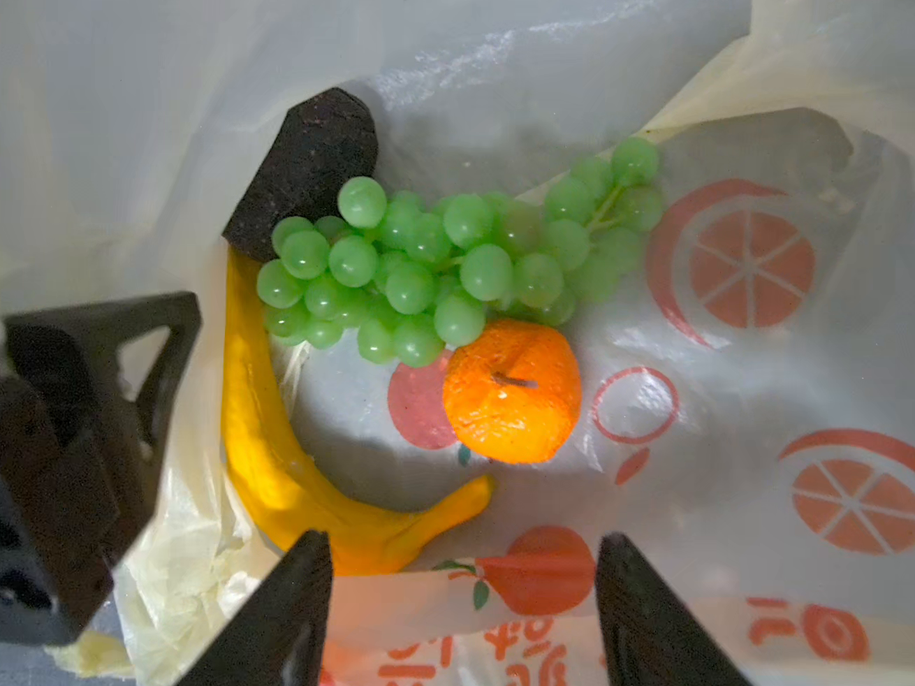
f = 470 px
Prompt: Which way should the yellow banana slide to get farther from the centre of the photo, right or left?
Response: left

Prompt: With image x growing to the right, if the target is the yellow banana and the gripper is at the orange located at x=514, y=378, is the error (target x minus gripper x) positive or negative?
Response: negative

